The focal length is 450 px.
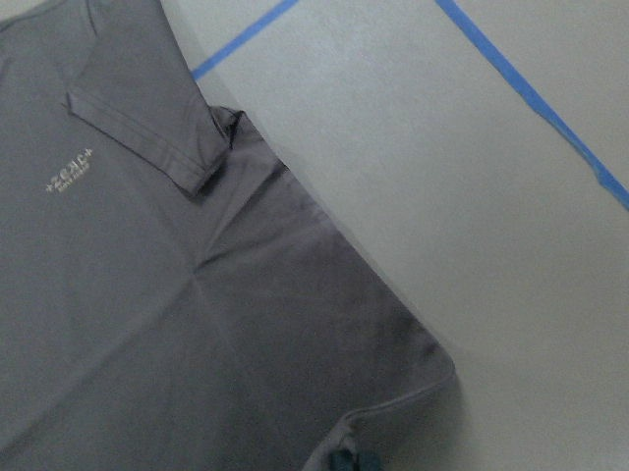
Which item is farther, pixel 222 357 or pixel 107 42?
pixel 107 42

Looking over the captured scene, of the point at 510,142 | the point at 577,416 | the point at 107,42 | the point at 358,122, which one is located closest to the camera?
the point at 577,416

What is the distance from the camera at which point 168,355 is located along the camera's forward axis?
336 mm

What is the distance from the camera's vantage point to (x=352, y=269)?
0.320 metres

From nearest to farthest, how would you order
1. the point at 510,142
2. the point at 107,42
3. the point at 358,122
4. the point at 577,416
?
the point at 577,416
the point at 510,142
the point at 358,122
the point at 107,42

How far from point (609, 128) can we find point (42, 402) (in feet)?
1.480

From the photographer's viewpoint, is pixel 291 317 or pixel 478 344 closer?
pixel 478 344

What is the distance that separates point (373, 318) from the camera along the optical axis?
0.307 meters

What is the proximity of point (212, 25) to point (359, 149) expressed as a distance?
0.582ft

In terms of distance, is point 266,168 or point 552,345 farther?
point 266,168

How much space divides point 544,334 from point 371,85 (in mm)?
211

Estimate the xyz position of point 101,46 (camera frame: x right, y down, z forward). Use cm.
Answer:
(-19.5, -17.1, 41.3)

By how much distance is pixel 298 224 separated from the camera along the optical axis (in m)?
0.335

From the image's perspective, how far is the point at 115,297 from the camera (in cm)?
35.8

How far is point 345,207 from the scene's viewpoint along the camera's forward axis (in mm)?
329

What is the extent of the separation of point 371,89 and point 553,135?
0.130m

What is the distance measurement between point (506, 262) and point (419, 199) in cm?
7.1

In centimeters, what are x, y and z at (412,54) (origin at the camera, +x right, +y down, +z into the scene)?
(7.2, -13.5, 34.0)

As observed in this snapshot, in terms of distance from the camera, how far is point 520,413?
0.906 feet

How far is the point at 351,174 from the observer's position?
33.4 cm

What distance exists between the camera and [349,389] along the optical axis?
0.300 m

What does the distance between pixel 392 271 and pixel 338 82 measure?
152 millimetres

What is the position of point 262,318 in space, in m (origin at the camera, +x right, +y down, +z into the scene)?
(-0.038, 0.061, 0.326)
